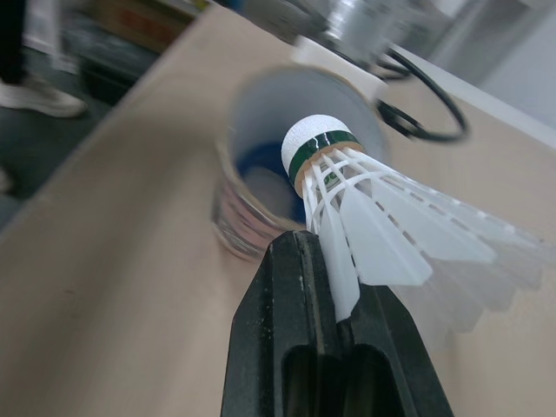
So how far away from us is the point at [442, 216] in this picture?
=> about 7.2 cm
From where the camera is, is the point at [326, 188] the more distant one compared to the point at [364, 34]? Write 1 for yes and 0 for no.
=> 0
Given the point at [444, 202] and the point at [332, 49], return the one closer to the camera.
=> the point at [444, 202]
